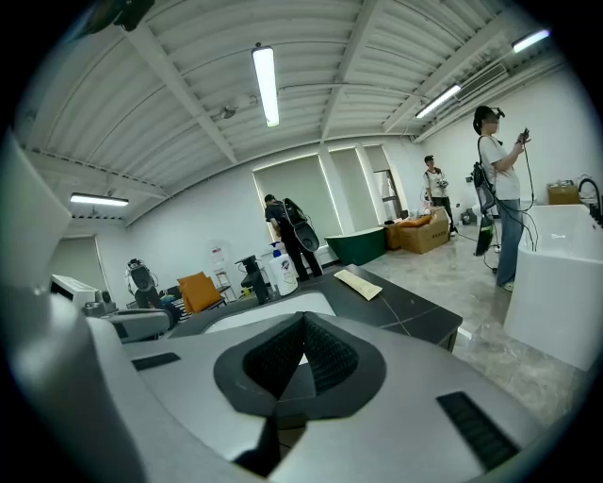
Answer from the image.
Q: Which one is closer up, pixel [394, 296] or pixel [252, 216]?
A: Going with pixel [394, 296].
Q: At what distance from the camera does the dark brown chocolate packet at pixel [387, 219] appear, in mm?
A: I don't see any dark brown chocolate packet in this image.
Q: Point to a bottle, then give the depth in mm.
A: [279, 272], 514 mm
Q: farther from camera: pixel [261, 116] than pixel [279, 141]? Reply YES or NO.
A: NO.
